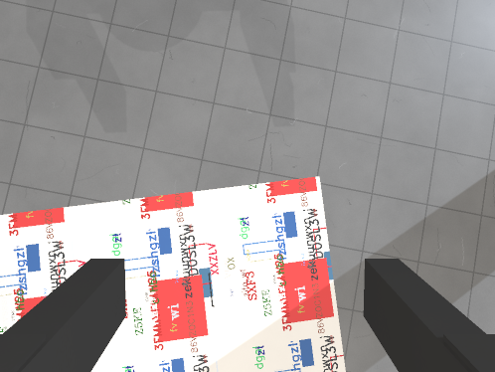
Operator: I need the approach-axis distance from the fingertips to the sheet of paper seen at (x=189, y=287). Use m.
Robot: 0.122
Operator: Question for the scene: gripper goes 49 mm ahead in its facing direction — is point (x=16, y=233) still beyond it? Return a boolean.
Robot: True
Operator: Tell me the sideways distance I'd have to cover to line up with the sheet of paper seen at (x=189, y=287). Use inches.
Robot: 1.6 to the left
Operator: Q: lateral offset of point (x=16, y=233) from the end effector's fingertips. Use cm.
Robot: 16.2 to the left
